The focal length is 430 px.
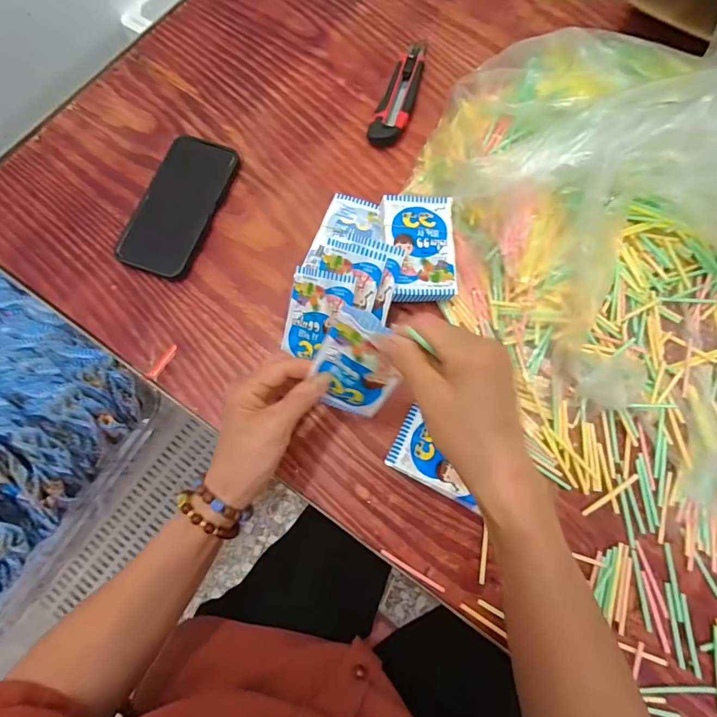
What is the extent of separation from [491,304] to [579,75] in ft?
0.822

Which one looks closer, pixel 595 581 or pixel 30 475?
pixel 595 581

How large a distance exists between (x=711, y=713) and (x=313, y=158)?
0.638 metres

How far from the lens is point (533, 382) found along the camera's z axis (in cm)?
41.0

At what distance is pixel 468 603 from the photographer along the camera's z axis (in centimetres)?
37.2

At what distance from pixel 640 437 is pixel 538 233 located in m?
0.218

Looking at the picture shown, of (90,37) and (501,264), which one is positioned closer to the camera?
(501,264)

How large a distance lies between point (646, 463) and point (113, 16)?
1016mm

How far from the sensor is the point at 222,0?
1.874ft

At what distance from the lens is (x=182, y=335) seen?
1.455 feet

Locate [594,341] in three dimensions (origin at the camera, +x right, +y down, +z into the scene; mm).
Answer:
(229, -17, 420)

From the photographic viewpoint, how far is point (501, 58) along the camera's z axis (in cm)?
46.0

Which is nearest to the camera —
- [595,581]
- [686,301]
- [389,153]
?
[595,581]

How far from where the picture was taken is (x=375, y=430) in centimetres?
42.0

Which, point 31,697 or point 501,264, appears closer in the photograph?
point 31,697

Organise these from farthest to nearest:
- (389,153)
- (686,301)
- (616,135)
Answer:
(389,153) > (686,301) > (616,135)

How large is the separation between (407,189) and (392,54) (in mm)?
219

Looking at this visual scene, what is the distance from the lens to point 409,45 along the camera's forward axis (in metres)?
0.547

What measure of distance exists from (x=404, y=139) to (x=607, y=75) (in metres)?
0.212

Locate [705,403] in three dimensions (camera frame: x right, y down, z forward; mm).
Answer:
(328, 42, 408)

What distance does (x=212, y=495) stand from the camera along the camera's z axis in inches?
12.60

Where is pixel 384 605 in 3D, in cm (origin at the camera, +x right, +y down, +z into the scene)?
(5.7, 53.3, 93.0)

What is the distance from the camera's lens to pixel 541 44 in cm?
45.6
